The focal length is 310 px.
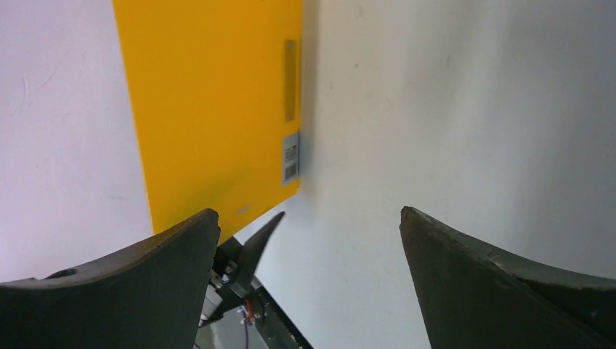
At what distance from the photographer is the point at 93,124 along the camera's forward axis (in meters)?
0.71

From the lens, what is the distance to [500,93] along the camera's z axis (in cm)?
21.7

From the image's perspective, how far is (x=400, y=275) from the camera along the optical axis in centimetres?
33.0

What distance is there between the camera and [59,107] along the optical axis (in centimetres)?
66.2

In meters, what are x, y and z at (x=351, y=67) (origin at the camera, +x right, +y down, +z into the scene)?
(0.044, -0.114, 0.330)

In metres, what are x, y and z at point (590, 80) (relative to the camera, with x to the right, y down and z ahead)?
(0.161, -0.055, 0.178)

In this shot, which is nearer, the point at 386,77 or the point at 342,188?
the point at 386,77

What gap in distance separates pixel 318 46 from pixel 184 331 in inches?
13.25

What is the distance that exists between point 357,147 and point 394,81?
0.272 feet

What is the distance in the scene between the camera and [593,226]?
18.9cm

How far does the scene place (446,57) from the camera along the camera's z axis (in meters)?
0.24

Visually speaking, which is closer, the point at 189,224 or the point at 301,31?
the point at 189,224

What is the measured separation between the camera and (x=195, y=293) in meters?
0.12

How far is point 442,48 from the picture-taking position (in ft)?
0.81

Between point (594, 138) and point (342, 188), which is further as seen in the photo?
point (342, 188)

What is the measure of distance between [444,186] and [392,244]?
0.09 m

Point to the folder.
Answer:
(211,102)

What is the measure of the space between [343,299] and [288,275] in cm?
15.3
